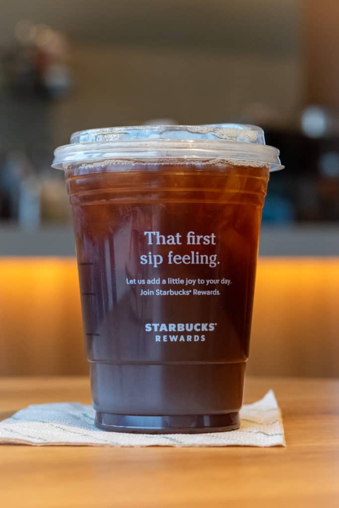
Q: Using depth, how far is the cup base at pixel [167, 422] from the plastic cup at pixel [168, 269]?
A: About 6.6 cm.
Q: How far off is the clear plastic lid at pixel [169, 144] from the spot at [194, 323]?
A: About 7.8 cm.
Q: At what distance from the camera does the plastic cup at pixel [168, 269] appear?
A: About 47.5 cm.
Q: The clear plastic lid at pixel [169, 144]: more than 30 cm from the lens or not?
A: Yes.
